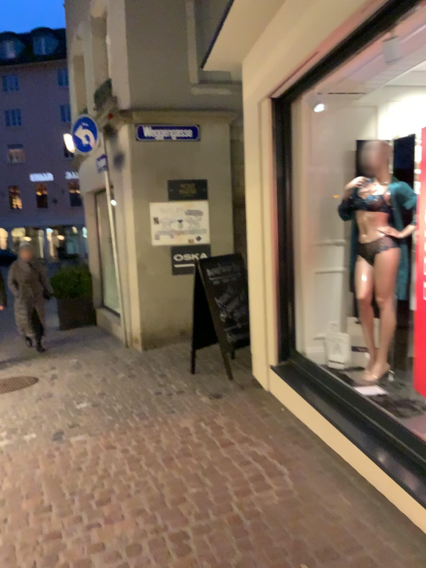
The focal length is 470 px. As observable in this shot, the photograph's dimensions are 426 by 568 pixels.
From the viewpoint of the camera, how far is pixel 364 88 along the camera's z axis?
3.70 m

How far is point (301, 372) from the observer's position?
3.75 metres

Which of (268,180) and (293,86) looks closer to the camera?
(293,86)

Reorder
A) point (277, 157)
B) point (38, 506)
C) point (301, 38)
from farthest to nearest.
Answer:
point (277, 157)
point (301, 38)
point (38, 506)

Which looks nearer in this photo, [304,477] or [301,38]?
[304,477]

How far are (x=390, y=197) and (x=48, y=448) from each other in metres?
3.06

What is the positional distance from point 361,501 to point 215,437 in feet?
4.11

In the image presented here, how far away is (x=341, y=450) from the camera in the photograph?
288 cm

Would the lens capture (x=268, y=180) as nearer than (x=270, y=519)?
No

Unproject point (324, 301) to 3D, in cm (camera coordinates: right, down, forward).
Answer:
(95, 20, 402)

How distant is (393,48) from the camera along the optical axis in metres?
2.80

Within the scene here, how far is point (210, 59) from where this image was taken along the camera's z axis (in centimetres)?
423

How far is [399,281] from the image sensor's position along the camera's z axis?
11.5 ft

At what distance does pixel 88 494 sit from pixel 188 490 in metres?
0.58

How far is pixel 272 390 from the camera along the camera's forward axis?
3.95 metres

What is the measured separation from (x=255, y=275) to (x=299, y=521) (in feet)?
8.04

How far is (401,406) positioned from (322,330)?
0.92 m

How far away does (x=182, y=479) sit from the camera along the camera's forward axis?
2.77m

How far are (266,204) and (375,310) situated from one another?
1263mm

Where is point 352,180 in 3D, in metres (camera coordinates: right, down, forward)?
(1.06, -0.74, 3.58)

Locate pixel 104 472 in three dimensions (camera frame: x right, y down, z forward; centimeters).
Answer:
(-67, 121, 295)

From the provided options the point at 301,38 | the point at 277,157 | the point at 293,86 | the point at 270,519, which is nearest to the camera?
the point at 270,519

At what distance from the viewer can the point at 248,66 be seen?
4.15 meters
